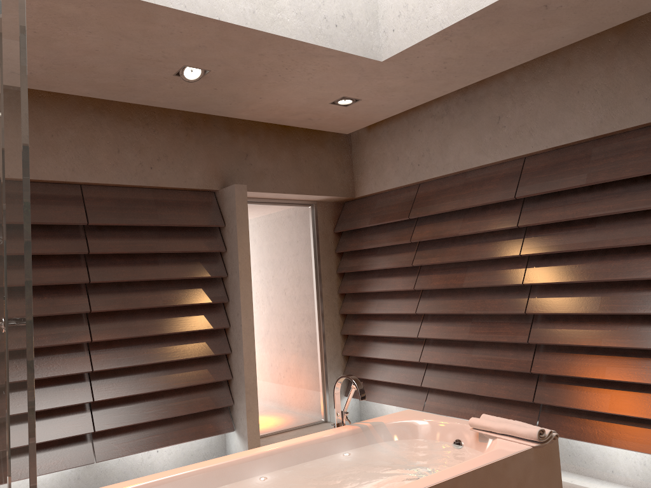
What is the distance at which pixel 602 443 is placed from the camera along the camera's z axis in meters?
3.26

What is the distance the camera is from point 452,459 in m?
2.48

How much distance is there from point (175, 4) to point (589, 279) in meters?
2.69

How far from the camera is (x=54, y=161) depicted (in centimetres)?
365

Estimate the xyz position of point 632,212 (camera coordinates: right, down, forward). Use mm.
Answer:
(1753, -179, 3215)

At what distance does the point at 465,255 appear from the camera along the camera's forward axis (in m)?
4.06

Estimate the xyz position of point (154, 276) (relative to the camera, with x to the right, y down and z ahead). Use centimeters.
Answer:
(-118, 23, 389)

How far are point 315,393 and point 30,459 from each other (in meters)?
3.92

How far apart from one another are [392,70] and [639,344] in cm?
211

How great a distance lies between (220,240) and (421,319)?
66.7 inches

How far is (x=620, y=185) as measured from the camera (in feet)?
10.7

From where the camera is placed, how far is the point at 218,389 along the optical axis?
4154mm

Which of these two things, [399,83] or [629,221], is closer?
[629,221]

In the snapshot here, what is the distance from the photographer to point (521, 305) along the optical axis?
3.71 metres

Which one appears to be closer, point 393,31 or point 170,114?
point 393,31

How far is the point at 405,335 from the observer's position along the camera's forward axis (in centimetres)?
454

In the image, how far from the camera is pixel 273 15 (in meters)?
2.87

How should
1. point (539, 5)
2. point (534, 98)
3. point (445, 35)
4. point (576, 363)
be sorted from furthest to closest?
point (534, 98), point (576, 363), point (445, 35), point (539, 5)

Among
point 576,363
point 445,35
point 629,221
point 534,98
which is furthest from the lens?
point 534,98

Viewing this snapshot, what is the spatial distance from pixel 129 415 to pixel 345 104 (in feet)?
8.50

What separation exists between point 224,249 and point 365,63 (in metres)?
1.75

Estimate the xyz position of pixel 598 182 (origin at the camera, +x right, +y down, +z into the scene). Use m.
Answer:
(1.58, -0.36, 3.27)

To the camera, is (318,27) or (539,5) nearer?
(539,5)
